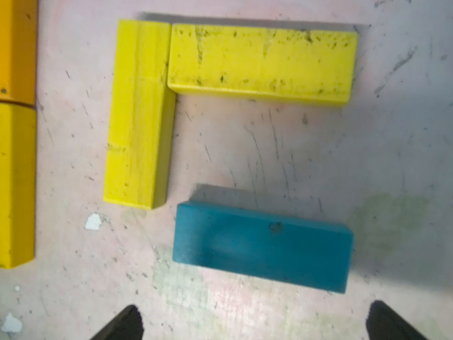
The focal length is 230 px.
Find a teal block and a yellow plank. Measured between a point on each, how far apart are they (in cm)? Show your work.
Teal block: at (253, 243), depth: about 11.8 cm
Yellow plank: at (2, 123), depth: about 13.4 cm
Difference across the image: about 15.7 cm
Depth difference = 13.4 - 11.8 = 1.6 cm
Total distance = sqrt(difference across the image^2 + depth difference^2) = sqrt(15.7^2 + 1.6^2) = 15.8 cm
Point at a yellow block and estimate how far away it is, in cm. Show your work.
Location: (143, 98)
Edges: (111, 112), (173, 117)
Apparent span = sqrt((173 - 111)^2 + (117 - 112)^2) = 62 px
Physical span: about 3.2 cm
Distance = focal length * physical span / apparent span = 230 * 3.2 / 62 = 11.9 cm
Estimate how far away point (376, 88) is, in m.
0.122
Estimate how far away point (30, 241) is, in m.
0.150
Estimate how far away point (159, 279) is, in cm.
14.4
